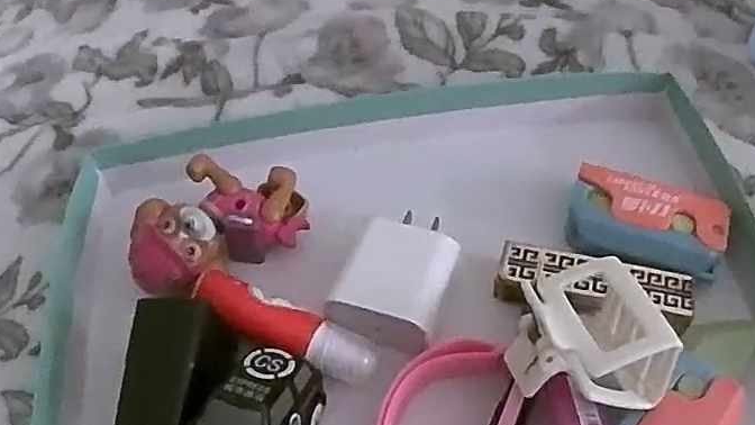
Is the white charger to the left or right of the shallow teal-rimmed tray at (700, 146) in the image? Left.
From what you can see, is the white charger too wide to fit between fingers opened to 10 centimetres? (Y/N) N.
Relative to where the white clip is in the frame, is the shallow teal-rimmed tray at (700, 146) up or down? Up.
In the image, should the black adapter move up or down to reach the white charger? Up.
